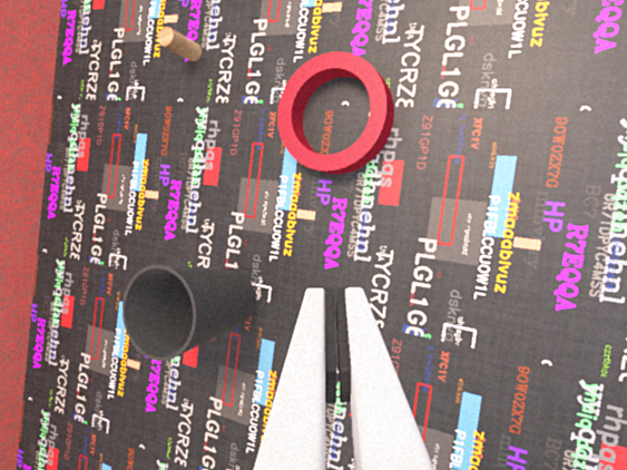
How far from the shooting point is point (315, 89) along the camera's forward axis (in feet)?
1.43

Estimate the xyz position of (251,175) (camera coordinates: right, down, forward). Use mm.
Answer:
(-63, -60, 468)

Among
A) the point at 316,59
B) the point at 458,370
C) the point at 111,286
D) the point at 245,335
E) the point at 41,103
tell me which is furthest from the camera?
the point at 41,103

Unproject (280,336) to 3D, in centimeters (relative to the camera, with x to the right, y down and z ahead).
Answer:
(-3.2, 10.0, 45.2)

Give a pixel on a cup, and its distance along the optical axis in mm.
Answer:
(170, 307), 437 mm

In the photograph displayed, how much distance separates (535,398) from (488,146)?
0.661ft

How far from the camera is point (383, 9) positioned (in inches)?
16.14

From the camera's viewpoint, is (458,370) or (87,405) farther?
(87,405)

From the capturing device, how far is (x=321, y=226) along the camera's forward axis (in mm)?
434

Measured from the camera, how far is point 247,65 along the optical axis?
1.544 feet

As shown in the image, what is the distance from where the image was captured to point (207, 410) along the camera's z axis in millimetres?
488

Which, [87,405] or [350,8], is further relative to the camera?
[87,405]

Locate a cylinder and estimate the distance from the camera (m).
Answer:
[179,43], 0.467 m

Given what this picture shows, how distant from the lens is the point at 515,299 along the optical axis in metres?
0.36

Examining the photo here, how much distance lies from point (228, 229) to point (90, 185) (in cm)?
20.9

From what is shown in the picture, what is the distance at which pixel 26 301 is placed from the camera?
0.72m

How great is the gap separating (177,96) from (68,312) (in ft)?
0.99

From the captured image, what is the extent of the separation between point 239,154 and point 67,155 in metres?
0.26

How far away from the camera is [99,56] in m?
0.56
